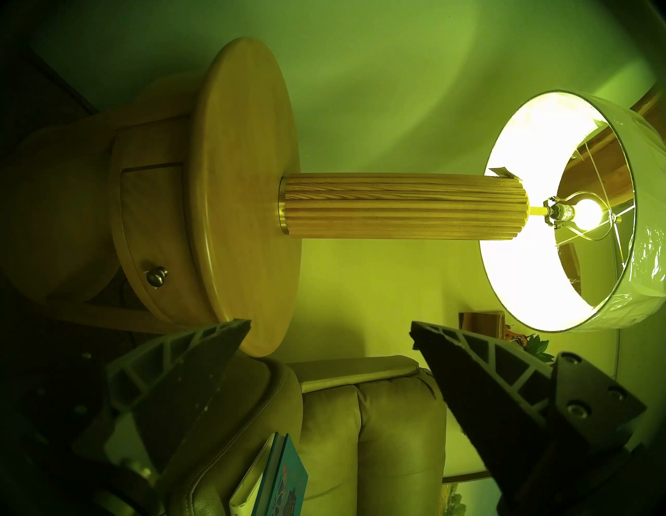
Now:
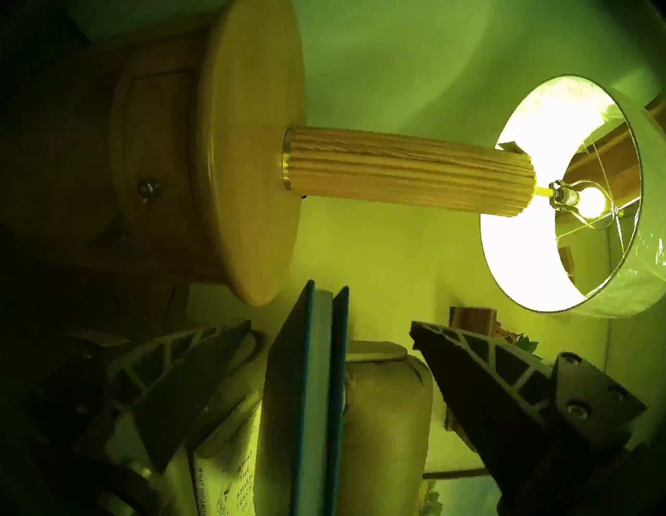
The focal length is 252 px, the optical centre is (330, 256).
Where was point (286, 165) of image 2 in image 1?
[282, 213]
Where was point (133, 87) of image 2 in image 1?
[125, 180]
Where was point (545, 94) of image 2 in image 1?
[534, 109]
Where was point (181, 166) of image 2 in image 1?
[184, 255]
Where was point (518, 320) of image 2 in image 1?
hidden
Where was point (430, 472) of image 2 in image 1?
[453, 475]
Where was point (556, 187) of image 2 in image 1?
[550, 205]
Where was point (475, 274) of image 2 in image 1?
[481, 277]
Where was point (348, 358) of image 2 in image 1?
[361, 378]
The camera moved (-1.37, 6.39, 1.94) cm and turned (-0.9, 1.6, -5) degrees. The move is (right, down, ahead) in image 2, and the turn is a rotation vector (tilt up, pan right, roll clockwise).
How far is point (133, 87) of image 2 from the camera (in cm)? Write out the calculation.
In image 1: (125, 180)
Lens distortion: too large to triangulate
Depth ≈ 19.4 cm
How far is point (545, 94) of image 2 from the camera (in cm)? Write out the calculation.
In image 1: (534, 109)
Lens distortion: too large to triangulate
Depth ≈ 41.4 cm
